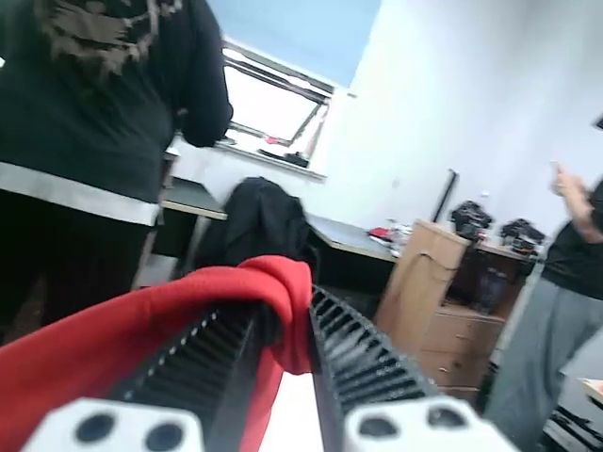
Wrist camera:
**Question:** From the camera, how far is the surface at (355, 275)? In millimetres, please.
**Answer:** About 2412mm from the camera.

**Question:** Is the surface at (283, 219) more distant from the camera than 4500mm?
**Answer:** Nope.

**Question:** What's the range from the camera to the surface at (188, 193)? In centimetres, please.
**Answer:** Roughly 196.8cm from the viewpoint.

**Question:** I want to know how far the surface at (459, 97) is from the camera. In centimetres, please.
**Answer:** Close to 269.1cm.

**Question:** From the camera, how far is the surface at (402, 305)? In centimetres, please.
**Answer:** The depth is 196.7cm.

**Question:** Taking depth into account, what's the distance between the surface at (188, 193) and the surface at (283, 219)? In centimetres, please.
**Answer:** Straight line: 47.2cm.

